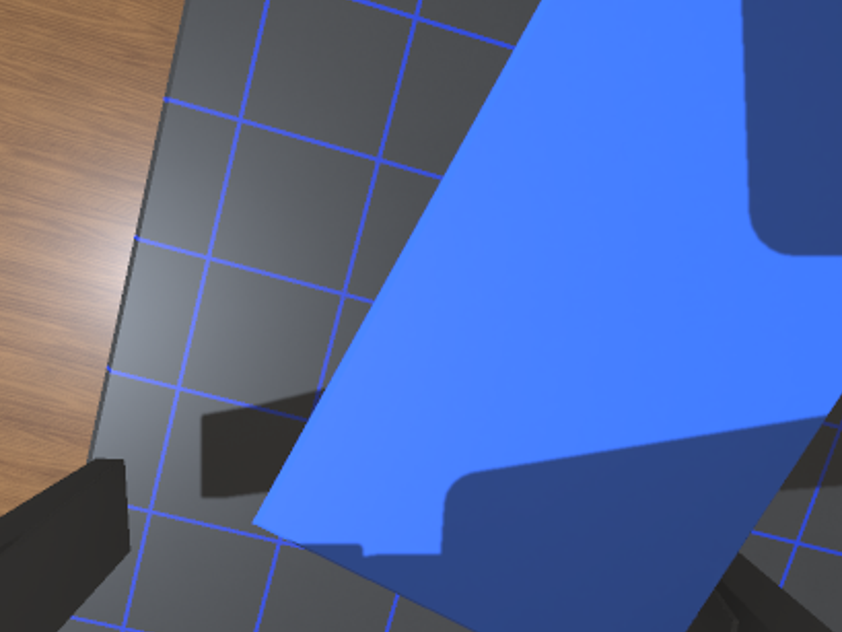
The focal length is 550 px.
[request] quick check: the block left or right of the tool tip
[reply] right
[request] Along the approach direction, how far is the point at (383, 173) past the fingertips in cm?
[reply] 2.1 cm
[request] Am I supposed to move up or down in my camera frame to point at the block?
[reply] up
